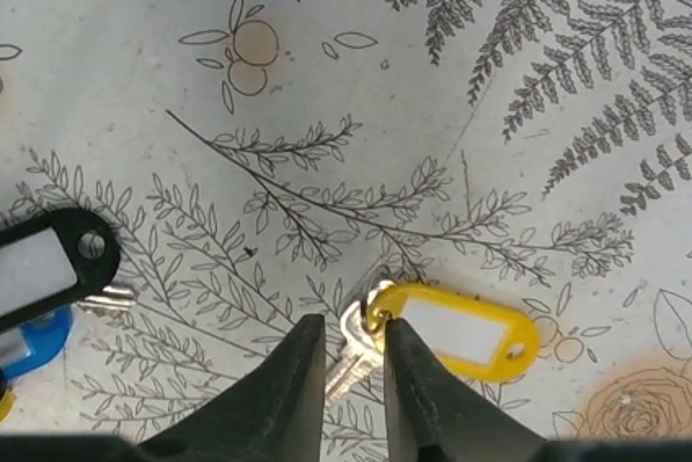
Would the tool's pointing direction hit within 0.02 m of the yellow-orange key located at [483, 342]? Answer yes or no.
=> no
